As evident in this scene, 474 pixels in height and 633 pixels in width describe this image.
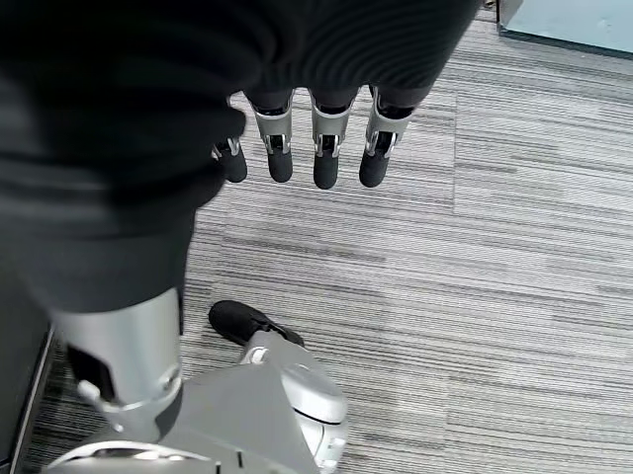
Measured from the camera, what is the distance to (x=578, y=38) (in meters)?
0.671

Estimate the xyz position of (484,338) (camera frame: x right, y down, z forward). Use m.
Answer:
(0.318, 0.150, 0.547)

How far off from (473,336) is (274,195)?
1.464 ft

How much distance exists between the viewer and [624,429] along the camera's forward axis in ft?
1.679

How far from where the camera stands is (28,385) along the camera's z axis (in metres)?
0.322

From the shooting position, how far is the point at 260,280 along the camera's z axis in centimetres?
58.4

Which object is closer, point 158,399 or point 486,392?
point 158,399

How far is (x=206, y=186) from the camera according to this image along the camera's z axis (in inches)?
2.83

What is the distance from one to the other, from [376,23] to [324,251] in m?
0.529

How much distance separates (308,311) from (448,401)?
0.904ft

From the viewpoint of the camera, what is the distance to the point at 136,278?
2.61 inches

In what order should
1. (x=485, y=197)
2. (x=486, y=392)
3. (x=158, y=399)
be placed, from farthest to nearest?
1. (x=485, y=197)
2. (x=486, y=392)
3. (x=158, y=399)

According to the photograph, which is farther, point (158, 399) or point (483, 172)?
point (483, 172)

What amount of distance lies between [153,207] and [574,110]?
894mm

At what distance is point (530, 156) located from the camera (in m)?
0.631

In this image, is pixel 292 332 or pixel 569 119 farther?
pixel 569 119

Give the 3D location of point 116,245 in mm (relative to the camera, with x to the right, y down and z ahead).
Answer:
(-36, -1, 61)

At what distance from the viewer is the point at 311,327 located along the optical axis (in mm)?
557

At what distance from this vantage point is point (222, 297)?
1.906 feet

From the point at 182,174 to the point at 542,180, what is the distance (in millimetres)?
756

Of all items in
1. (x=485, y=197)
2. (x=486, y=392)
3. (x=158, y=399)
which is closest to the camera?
(x=158, y=399)

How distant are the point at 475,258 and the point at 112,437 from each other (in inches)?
24.08

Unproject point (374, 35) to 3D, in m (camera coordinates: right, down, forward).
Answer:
(0.016, -0.046, 0.067)
